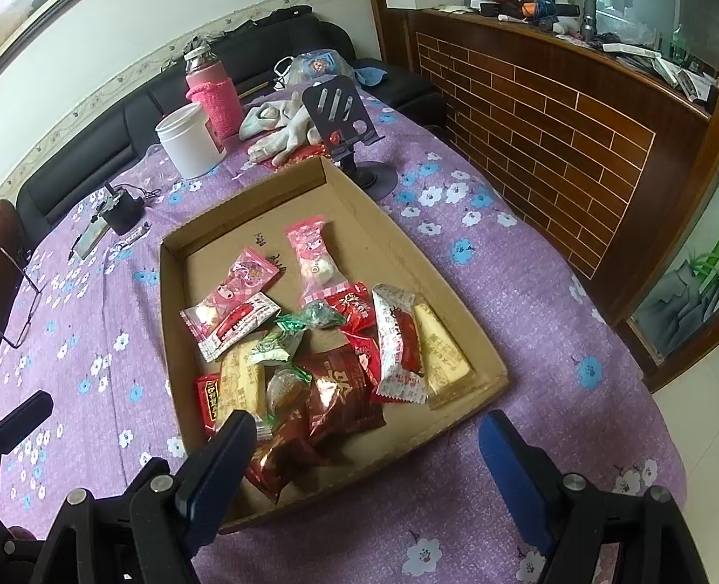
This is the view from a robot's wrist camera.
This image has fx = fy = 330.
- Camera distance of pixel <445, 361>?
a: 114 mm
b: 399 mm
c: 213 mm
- c
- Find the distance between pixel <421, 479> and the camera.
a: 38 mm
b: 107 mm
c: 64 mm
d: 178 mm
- d
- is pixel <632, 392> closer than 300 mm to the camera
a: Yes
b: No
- a
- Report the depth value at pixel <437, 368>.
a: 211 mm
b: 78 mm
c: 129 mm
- a
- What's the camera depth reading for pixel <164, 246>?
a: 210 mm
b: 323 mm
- b
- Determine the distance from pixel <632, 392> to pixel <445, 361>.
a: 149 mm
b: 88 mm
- a
